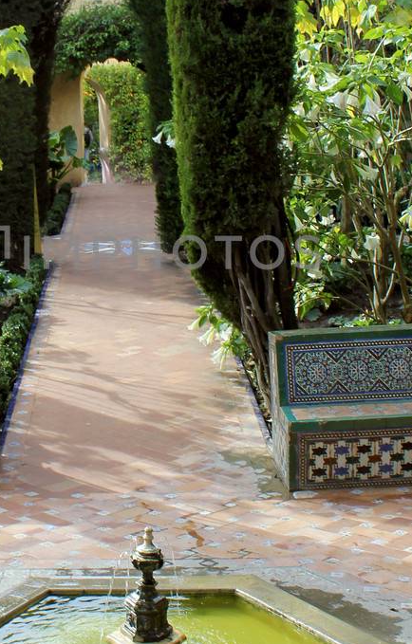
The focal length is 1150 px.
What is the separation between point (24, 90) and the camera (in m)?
11.6

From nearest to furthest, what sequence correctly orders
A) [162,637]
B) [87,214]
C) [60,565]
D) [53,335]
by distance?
[162,637], [60,565], [53,335], [87,214]

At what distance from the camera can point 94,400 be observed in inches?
277

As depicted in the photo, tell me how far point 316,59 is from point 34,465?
102 inches

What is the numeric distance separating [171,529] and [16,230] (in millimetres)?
7271

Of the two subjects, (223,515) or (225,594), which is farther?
(223,515)

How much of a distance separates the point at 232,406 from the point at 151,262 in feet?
19.9

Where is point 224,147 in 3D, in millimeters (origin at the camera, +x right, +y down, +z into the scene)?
(87, -837, 5469)

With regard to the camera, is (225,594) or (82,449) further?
(82,449)

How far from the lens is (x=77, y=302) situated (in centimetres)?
1059

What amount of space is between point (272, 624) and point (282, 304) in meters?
2.39

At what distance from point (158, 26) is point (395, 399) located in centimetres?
686

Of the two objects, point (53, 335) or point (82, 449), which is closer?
point (82, 449)

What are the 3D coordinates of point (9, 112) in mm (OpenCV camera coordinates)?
(-2004, -2138, 11452)

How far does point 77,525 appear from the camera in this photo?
4.89m

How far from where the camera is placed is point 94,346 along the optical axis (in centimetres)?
861

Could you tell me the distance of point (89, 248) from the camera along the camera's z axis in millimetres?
14310

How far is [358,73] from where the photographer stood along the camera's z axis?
5.38 m

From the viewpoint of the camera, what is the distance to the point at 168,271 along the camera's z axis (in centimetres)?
1216

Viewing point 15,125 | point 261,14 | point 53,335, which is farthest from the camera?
point 15,125

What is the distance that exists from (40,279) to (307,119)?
631 centimetres

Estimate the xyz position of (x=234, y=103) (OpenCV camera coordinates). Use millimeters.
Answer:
(136, -1034, 5398)

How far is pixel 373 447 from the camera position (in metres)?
5.38
